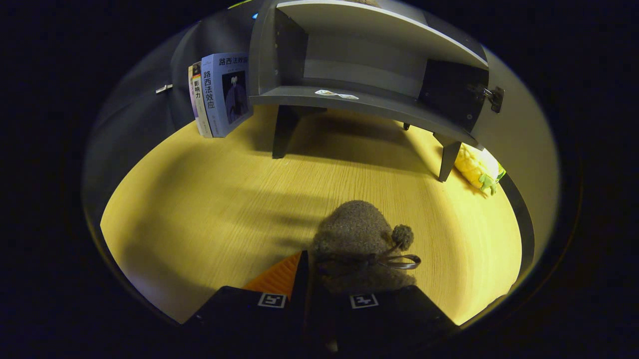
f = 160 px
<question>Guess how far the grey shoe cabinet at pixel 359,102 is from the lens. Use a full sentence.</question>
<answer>The grey shoe cabinet at pixel 359,102 sits 16 centimeters from the camera.</answer>
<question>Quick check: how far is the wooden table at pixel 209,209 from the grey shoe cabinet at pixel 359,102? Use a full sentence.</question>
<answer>The vector from the wooden table at pixel 209,209 to the grey shoe cabinet at pixel 359,102 has a length of 25 centimeters.</answer>
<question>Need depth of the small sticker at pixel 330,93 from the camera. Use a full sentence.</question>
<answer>The small sticker at pixel 330,93 has a depth from the camera of 18 centimeters.</answer>
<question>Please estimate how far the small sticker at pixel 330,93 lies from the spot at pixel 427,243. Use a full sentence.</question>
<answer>A string stretched from the small sticker at pixel 330,93 to the spot at pixel 427,243 would measure 26 centimeters.</answer>
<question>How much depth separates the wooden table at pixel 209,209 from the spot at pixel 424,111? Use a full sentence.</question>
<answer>Along the optical axis, the spot at pixel 424,111 lies beyond the wooden table at pixel 209,209 by 3 centimeters.</answer>
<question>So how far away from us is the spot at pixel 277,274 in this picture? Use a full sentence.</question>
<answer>The camera is separated from the spot at pixel 277,274 by 10 centimeters.</answer>
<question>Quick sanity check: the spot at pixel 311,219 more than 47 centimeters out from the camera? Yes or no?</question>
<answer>no</answer>
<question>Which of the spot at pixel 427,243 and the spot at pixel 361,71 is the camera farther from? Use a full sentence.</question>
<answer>Of the spot at pixel 427,243 and the spot at pixel 361,71, the camera is farther from the spot at pixel 361,71.</answer>
